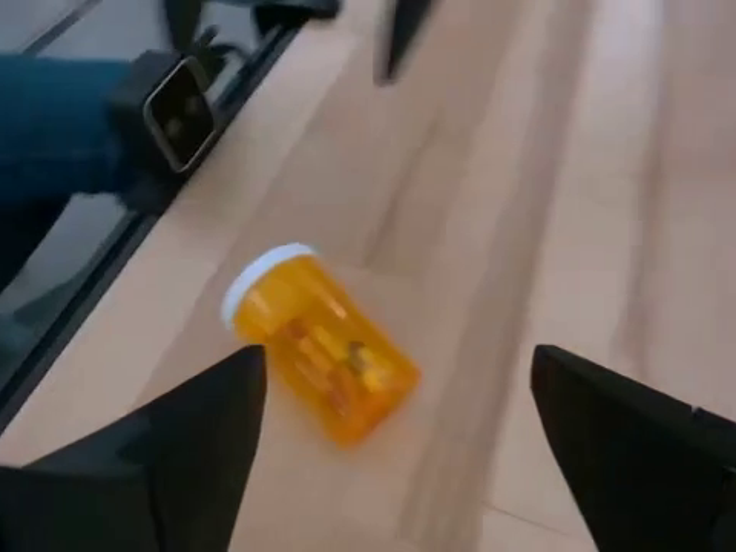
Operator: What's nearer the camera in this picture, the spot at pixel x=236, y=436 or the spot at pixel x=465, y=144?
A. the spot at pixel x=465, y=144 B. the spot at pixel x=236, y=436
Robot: B
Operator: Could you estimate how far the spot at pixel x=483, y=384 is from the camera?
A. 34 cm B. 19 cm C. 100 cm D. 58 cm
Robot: B
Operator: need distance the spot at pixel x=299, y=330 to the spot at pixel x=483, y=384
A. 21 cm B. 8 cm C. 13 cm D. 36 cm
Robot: B
